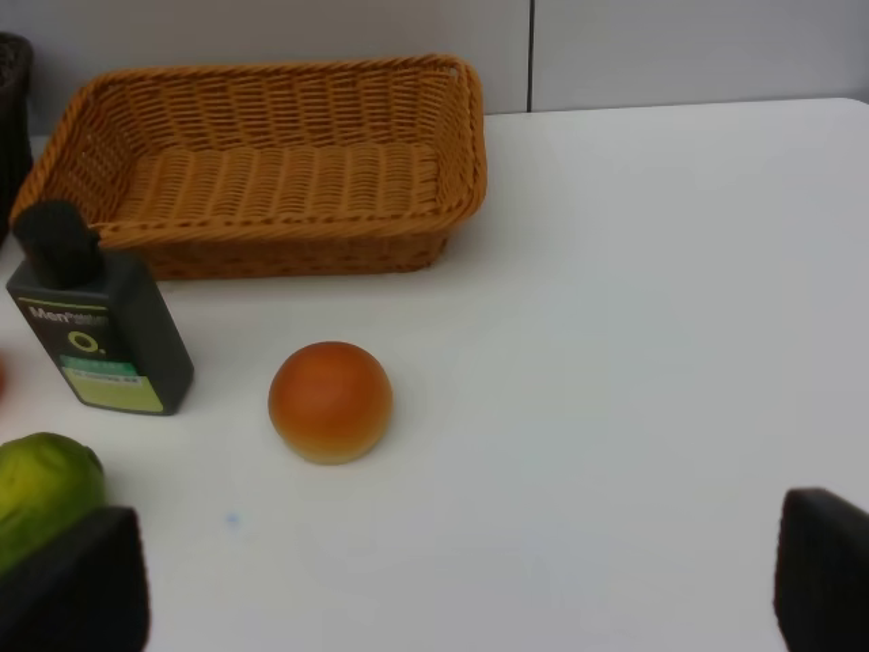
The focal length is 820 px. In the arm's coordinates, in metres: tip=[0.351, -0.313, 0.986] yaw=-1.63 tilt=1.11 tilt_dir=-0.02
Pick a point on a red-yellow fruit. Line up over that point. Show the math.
Red-yellow fruit: pixel (330, 401)
Where the gripper would land: below the image
Error right in the image ≈ -0.075 m
Error up in the image ≈ 0.192 m
Image right, in the arm's axes = (cos(yaw), sin(yaw)) = (cos(-1.63), sin(-1.63)) = (-0.059, -0.998)
Image up, in the arm's axes = (-sin(yaw), cos(yaw)) = (0.998, -0.059)
Move = error right * image right + error up * image up = -0.075 * (-0.059, -0.998) + 0.192 * (0.998, -0.059) = (0.196, 0.064) m
New position = tip + move = (0.351, -0.313) + (0.196, 0.064) = (0.547, -0.249) m
Length of the move = sqrt(0.196^2 + 0.064^2) = 0.206 m
Lined up before moving (within 0.02 m)? 0.206 >= 0.02, so no
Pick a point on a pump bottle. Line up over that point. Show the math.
Pump bottle: pixel (102, 319)
Where the gripper would land: below the image
Error right in the image ≈ -0.183 m
Error up in the image ≈ 0.217 m
Image right, in the arm's axes = (cos(yaw), sin(yaw)) = (cos(-1.63), sin(-1.63)) = (-0.059, -0.998)
Image up, in the arm's axes = (-sin(yaw), cos(yaw)) = (0.998, -0.059)
Move = error right * image right + error up * image up = -0.183 * (-0.059, -0.998) + 0.217 * (0.998, -0.059) = (0.227, 0.170) m
New position = tip + move = (0.351, -0.313) + (0.227, 0.170) = (0.578, -0.143) m
Length of the move = sqrt(0.227^2 + 0.170^2) = 0.284 m
Lined up before moving (within 0.02 m)? 0.284 >= 0.02, so no
